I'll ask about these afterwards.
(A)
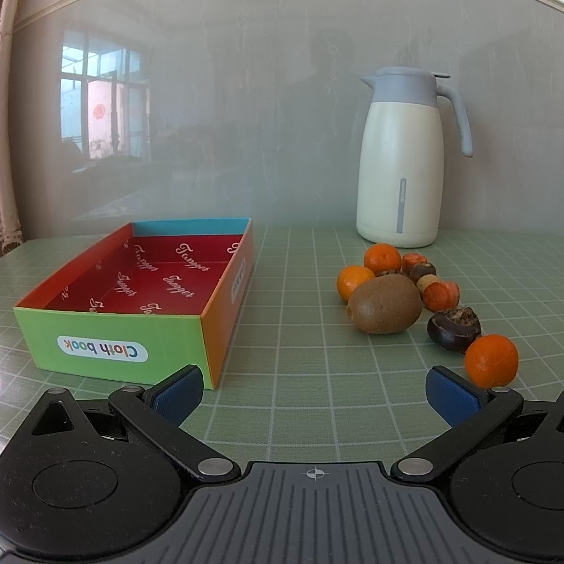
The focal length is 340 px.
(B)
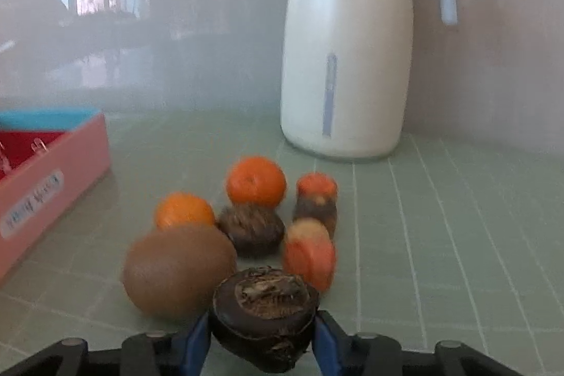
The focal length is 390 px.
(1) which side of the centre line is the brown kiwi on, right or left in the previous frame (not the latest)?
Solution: Right
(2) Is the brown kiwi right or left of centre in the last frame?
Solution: Left
